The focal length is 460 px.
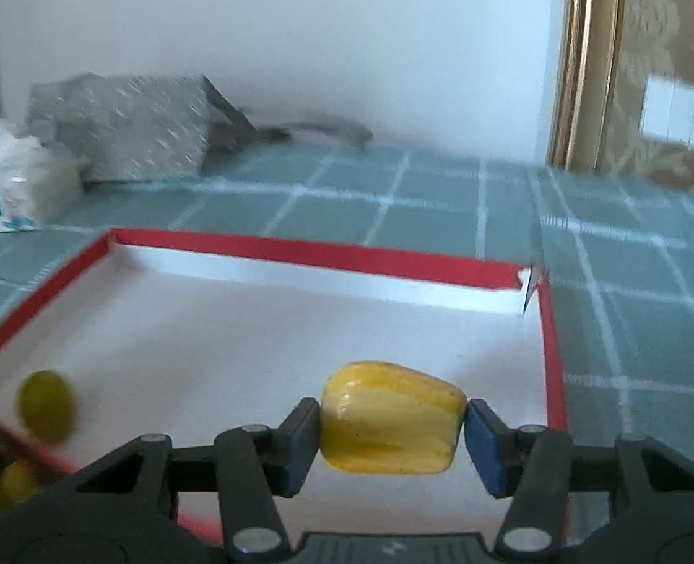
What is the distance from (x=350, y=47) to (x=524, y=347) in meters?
0.601

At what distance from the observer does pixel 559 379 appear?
0.191 meters

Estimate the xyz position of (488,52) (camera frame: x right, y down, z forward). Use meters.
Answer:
(0.212, -0.359, 0.630)

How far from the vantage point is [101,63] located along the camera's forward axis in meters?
0.775

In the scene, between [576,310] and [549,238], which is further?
[549,238]

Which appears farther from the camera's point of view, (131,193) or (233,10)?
(233,10)

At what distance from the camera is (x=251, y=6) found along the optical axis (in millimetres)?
671

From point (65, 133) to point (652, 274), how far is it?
658mm

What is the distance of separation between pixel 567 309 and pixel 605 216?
0.193 m

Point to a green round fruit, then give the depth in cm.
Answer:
(47,405), 19.0 cm

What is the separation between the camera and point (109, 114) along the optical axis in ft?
1.588

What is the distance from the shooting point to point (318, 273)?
0.306 metres

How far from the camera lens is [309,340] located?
270mm

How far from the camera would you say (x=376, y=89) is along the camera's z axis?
0.704 m

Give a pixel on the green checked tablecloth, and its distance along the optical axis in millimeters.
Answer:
[685,337], 262 millimeters

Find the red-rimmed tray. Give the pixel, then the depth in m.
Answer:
(307, 247), 0.306 m

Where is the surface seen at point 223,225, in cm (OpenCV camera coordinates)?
(-11.2, -5.1, 40.7)

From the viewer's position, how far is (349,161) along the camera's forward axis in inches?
21.13

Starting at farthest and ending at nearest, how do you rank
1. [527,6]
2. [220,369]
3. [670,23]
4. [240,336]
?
[527,6] > [670,23] > [240,336] > [220,369]

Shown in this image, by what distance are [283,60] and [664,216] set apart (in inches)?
24.43
